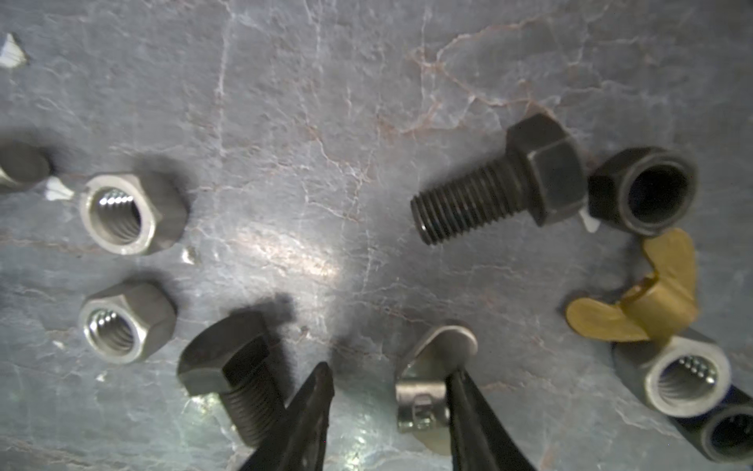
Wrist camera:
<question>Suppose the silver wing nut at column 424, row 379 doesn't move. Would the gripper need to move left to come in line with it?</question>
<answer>No.</answer>
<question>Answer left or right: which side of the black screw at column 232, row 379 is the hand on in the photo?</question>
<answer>Right.</answer>
